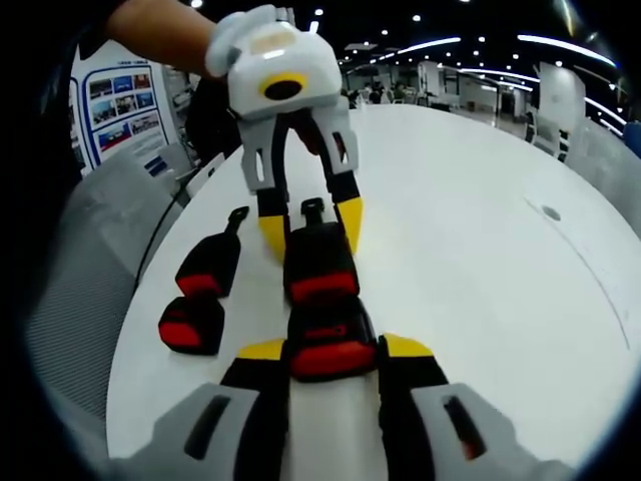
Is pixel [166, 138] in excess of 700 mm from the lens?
Yes.
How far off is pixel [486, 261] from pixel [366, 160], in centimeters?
27.8 cm.
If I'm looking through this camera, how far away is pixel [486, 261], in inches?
6.1 in.
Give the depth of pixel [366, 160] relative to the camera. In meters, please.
0.361 m.
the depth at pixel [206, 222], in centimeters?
27.5 cm.
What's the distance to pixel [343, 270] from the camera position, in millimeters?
133 mm.
